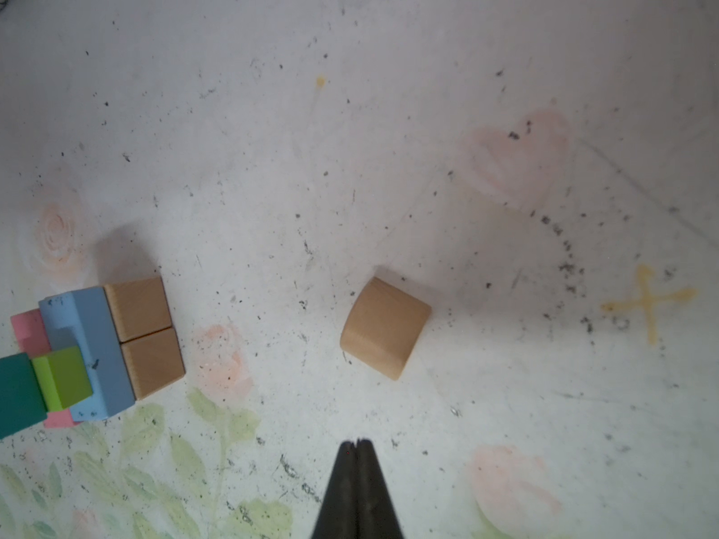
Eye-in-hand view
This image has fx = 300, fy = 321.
closer to camera: the loose tan half-round block near x=383, y=327 or the surface at x=364, y=411?
loose tan half-round block near x=383, y=327
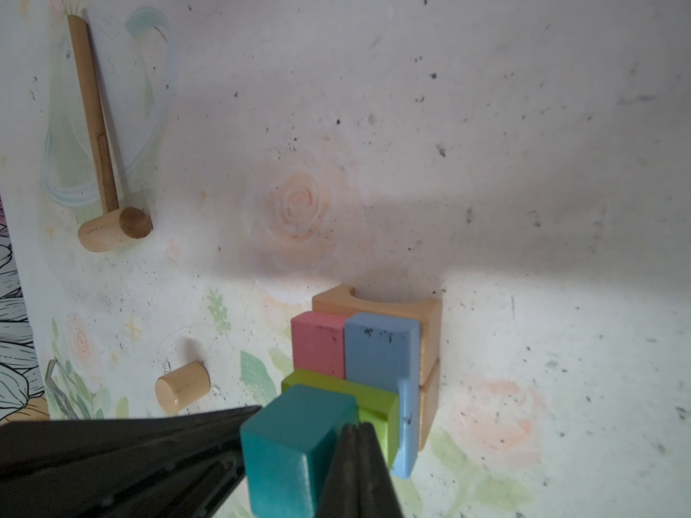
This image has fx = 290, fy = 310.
closer to camera: the mallet-shaped wooden stick near x=103, y=179 or the surface at x=439, y=425?
surface at x=439, y=425
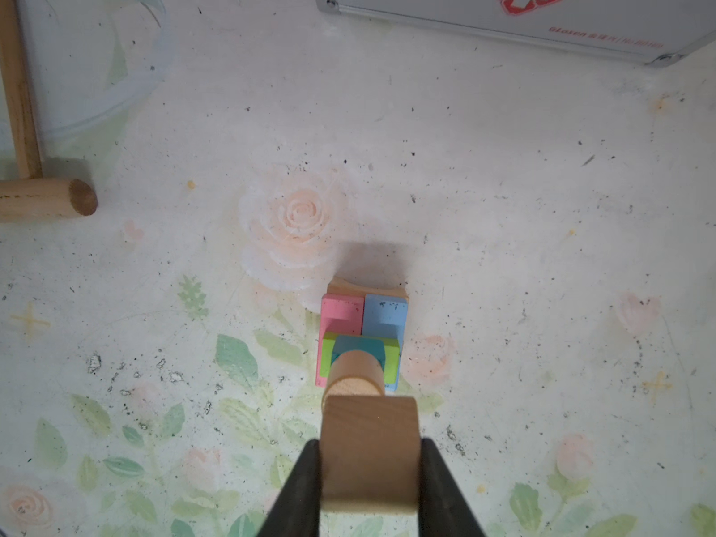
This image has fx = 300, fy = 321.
closer to camera: the tower near x=340, y=312 or the surface at x=239, y=270?
tower near x=340, y=312
